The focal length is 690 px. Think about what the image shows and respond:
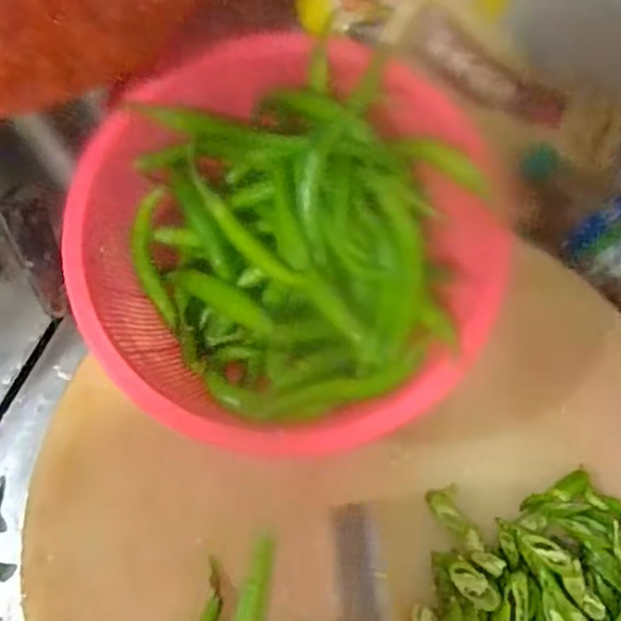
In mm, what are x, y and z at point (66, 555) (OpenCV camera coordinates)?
(-165, 165, 472)

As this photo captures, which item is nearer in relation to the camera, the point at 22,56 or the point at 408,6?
the point at 22,56

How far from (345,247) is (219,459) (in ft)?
0.581

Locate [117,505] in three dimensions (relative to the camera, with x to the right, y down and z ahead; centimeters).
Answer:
(-13.4, 13.6, 48.5)

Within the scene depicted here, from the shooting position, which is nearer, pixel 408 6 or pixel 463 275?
pixel 463 275

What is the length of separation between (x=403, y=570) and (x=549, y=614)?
0.311ft

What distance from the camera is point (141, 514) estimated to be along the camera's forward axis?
1.591 feet

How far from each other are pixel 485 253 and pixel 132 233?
0.771ft

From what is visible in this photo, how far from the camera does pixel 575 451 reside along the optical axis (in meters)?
0.493

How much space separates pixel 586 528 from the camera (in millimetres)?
472

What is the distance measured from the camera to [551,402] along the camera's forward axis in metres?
0.499

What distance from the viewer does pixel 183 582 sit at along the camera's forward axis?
469 mm

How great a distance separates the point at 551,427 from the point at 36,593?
14.53 inches

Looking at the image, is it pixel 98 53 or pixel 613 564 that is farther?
pixel 613 564

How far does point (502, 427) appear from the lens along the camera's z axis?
0.495 metres

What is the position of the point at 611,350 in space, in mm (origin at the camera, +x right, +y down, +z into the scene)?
(218, 29, 502)

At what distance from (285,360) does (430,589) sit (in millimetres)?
183

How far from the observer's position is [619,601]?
44.8 cm

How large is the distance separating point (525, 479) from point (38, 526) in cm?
33.8

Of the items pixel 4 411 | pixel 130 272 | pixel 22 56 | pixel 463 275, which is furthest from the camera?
pixel 4 411

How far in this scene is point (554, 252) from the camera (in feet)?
1.675

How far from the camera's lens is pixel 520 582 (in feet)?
1.481

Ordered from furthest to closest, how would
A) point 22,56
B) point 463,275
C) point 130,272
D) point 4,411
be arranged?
point 4,411, point 130,272, point 463,275, point 22,56
